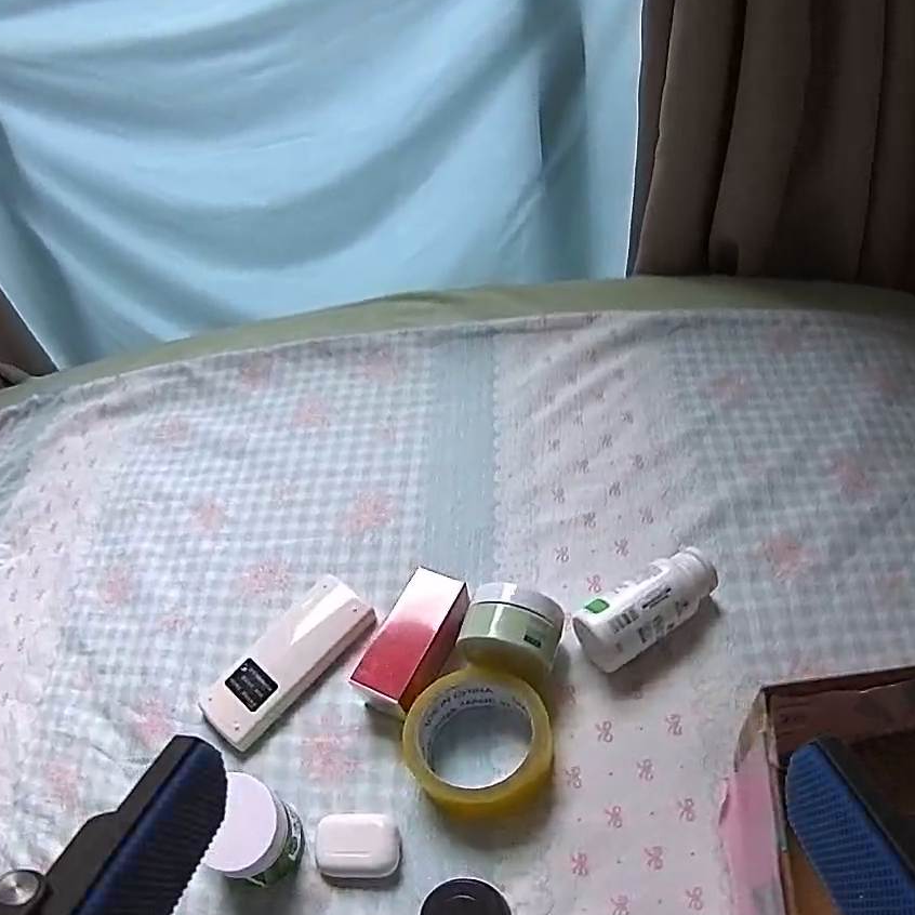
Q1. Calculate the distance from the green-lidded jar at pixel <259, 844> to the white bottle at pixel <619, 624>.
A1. ~27.9 cm

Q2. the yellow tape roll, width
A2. ~9.8 cm

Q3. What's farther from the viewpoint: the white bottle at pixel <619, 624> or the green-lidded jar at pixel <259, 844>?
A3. the white bottle

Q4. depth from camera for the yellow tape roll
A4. ~44.8 cm

